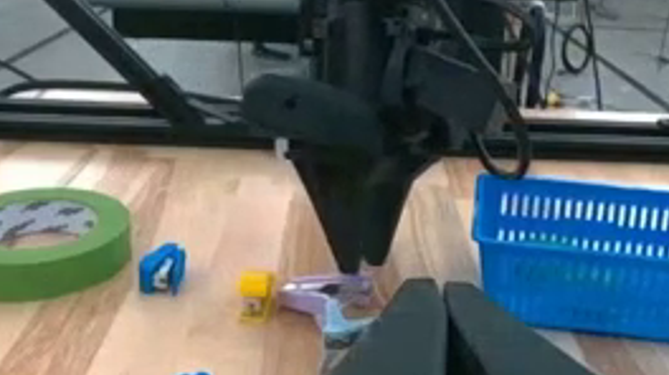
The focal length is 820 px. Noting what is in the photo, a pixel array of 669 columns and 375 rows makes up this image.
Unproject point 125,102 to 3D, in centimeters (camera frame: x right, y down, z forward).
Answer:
(-20.4, -8.3, 80.7)

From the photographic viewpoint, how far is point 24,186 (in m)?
0.65

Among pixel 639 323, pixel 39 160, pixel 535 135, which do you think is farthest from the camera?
pixel 535 135

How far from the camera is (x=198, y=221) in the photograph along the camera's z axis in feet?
1.97

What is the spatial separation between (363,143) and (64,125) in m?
0.43

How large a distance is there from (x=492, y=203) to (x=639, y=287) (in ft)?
0.41

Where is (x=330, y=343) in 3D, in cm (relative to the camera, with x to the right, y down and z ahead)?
(-0.2, 8.5, 44.8)

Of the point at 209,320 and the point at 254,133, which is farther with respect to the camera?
the point at 254,133

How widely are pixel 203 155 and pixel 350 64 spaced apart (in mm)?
327

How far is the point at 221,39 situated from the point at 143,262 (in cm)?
69.5

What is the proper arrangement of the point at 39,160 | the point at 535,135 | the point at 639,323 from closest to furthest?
the point at 639,323
the point at 39,160
the point at 535,135

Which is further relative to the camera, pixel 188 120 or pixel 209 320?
pixel 188 120

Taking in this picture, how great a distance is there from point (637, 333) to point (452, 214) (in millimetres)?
203

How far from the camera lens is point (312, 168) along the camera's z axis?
0.46 m

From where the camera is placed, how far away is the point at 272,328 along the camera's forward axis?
464 mm

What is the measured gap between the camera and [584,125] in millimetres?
809

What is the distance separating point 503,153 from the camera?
75.6cm

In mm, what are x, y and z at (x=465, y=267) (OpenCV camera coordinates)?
(88, 53, 548)

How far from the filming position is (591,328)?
0.46 meters

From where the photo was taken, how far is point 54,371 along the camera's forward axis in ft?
1.36

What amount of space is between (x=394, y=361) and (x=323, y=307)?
386mm

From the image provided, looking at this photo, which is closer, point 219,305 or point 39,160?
point 219,305

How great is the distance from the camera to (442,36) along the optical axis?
433 millimetres
